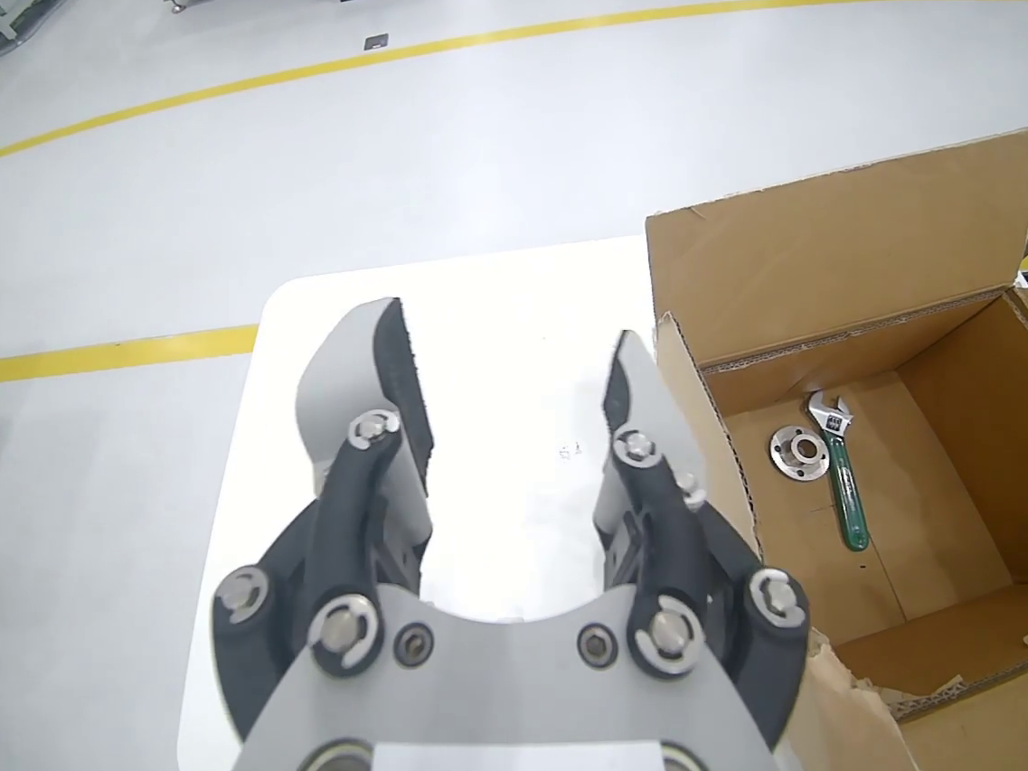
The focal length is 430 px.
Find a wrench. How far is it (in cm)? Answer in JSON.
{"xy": [834, 421], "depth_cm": 43.4}
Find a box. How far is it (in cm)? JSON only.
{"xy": [870, 286], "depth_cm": 31.0}
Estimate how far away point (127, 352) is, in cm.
134.7
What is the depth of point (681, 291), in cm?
29.8
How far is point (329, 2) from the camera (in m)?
2.246
